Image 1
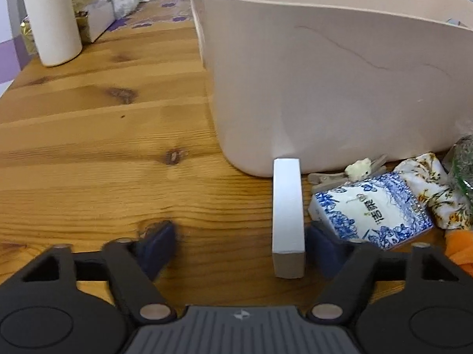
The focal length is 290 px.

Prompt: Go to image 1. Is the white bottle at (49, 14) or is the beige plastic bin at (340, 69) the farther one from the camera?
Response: The white bottle

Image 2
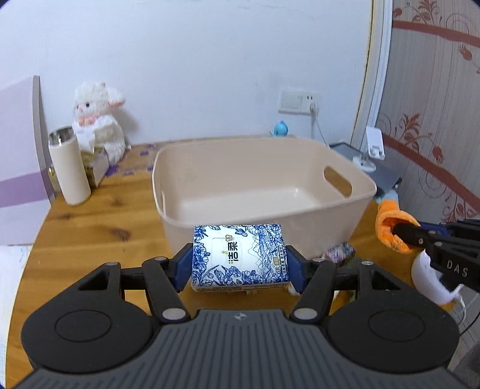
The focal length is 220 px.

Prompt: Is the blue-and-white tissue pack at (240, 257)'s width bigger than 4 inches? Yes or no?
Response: No

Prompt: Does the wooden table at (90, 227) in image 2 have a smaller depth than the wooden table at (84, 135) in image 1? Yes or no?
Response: No

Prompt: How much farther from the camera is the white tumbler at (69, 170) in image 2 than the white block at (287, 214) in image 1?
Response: 7.7 inches

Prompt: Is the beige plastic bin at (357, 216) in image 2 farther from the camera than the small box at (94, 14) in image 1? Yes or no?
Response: No

